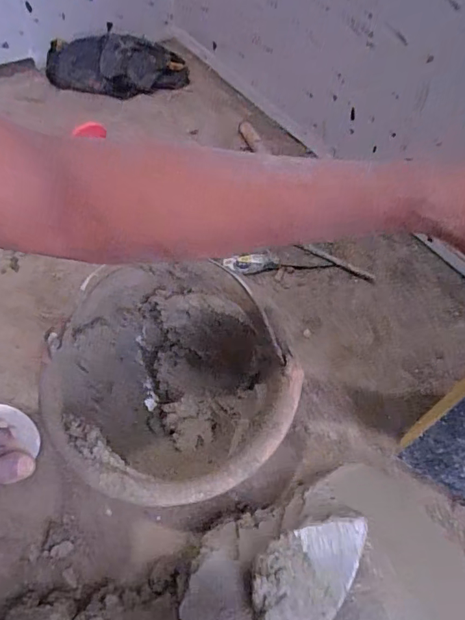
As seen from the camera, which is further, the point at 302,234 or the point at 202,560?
the point at 202,560

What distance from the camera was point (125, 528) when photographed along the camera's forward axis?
51.3 centimetres

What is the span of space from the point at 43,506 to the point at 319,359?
0.393 metres

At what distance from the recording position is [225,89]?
97.6 centimetres

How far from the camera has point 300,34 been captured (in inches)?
34.29

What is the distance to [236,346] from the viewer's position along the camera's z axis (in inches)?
21.59

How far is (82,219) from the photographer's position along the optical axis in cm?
28.6

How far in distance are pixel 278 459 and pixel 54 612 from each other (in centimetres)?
27.9

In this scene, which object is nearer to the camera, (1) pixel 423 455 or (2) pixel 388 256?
(1) pixel 423 455

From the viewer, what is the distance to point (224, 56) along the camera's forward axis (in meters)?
1.031

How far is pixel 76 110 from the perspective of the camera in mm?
1004

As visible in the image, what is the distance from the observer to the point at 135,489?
38.2 centimetres

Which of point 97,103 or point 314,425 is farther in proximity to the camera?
point 97,103

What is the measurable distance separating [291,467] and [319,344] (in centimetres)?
18.7

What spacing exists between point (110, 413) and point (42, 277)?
29.6 centimetres

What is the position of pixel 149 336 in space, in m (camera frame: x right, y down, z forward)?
(-0.099, 0.031, 0.542)

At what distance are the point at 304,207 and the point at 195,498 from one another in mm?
258

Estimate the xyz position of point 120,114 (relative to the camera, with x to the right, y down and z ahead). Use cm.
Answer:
(-24.7, -43.1, 101.2)

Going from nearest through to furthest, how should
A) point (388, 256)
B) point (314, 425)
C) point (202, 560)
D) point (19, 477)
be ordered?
point (202, 560)
point (19, 477)
point (314, 425)
point (388, 256)

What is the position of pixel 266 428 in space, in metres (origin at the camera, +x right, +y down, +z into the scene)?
(0.032, 0.110, 0.424)

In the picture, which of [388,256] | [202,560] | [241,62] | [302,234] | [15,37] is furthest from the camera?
[241,62]

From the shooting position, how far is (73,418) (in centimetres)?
40.7

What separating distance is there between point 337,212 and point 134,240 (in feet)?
0.430
